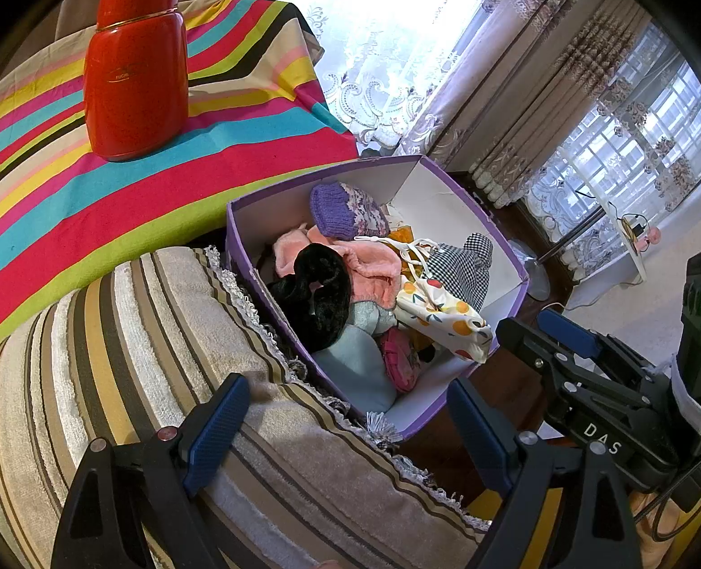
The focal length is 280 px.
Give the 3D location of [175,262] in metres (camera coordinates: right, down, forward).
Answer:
(-0.112, -0.016, 0.152)

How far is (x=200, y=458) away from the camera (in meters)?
0.060

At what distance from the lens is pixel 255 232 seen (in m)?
0.262

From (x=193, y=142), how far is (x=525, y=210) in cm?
198.5

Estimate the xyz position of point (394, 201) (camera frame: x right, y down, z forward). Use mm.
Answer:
(73, -138, 444)

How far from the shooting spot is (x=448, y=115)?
90.8 centimetres

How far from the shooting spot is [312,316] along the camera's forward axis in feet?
0.712

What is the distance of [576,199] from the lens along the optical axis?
4.158ft

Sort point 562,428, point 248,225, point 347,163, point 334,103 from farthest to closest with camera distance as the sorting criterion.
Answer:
point 334,103, point 347,163, point 248,225, point 562,428

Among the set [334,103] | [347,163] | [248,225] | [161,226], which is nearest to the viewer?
[161,226]

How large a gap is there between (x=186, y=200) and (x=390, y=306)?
0.727 ft

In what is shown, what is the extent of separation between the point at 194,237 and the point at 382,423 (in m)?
0.216

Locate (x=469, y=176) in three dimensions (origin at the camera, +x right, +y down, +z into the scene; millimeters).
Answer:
(754, -696, 1556)

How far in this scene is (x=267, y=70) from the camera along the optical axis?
13.53 inches

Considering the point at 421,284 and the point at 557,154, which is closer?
the point at 421,284

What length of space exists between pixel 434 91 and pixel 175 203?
1.198 m

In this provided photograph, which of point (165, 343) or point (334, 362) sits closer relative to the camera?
point (165, 343)

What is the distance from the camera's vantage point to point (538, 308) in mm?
1290

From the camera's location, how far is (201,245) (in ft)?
0.747

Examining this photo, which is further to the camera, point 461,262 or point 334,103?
point 334,103

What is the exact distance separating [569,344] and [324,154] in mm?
315

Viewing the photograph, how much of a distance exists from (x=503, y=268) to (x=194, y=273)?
374 millimetres

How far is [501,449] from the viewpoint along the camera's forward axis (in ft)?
0.198
